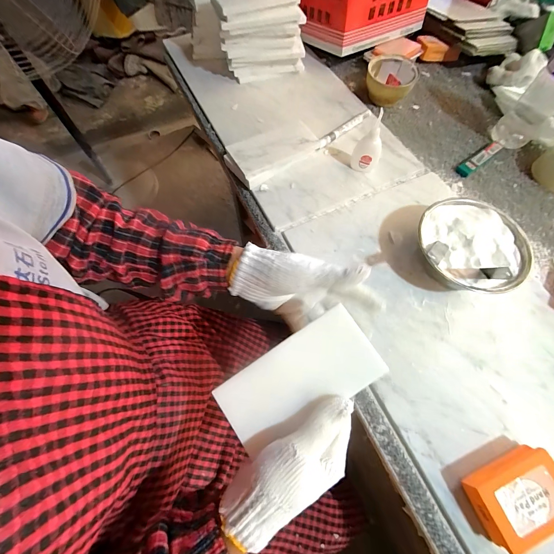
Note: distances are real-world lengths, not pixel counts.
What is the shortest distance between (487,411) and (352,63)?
70.4 centimetres

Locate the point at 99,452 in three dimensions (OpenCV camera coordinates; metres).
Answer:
(-0.125, 0.124, 0.192)

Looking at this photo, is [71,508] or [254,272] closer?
[71,508]

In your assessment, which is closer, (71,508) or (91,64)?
(71,508)

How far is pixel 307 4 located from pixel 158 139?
1.573 metres

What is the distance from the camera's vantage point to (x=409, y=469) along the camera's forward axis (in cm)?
31.4

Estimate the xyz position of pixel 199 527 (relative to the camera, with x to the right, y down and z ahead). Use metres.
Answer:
(-0.063, 0.203, 0.220)

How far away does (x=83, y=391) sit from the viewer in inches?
7.43

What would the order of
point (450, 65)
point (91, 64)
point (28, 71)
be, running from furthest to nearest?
point (91, 64) > point (28, 71) > point (450, 65)

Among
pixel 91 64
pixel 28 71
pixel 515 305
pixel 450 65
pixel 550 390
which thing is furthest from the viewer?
pixel 91 64

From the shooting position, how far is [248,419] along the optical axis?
25.1 centimetres

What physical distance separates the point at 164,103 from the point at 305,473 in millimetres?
2321

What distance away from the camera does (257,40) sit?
1.699 feet

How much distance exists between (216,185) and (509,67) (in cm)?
126.4

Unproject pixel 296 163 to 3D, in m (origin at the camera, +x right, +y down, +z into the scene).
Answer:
(0.034, -0.197, 0.473)

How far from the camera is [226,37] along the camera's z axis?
51.1cm

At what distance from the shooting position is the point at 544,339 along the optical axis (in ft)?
1.208

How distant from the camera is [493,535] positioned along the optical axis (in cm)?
28.0

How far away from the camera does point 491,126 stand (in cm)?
55.0

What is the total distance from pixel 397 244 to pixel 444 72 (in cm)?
51.8

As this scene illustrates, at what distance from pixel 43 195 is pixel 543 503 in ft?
1.777

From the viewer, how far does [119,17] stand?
1.657m

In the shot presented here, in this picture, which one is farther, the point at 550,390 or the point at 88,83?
the point at 88,83
